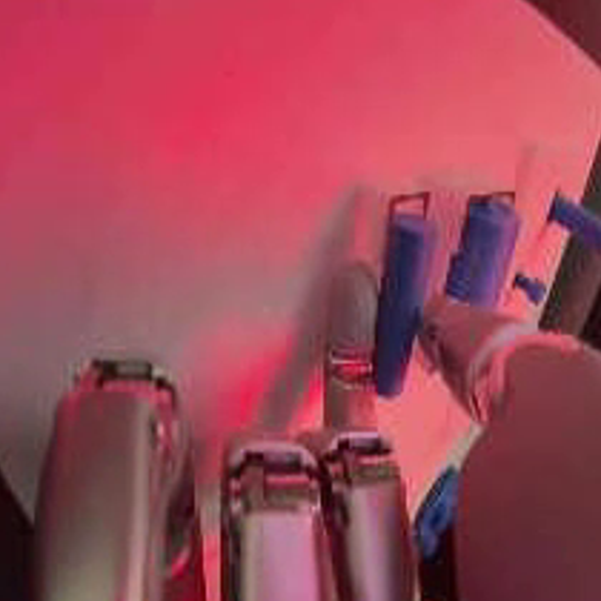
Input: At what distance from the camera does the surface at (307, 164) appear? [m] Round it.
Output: 0.10m
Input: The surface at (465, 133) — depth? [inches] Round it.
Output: 5in
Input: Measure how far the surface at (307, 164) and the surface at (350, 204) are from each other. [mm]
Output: 20mm
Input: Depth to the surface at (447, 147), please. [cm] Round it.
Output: 13cm
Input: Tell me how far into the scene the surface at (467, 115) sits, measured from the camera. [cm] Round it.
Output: 13cm
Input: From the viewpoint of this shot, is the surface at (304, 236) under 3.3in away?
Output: no
